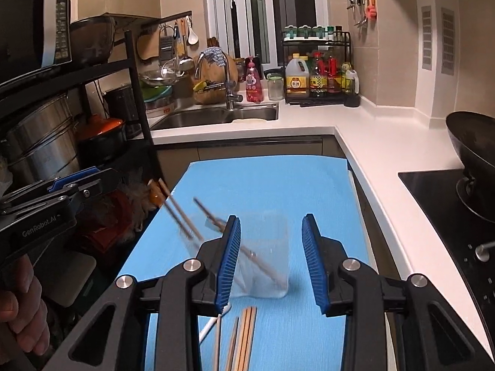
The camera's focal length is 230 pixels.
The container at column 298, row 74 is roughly 13 centimeters across.
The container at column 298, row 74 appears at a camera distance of 118 centimeters.
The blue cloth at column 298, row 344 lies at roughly 27 centimeters from the camera.
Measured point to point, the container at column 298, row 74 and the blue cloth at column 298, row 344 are 120 centimeters apart.
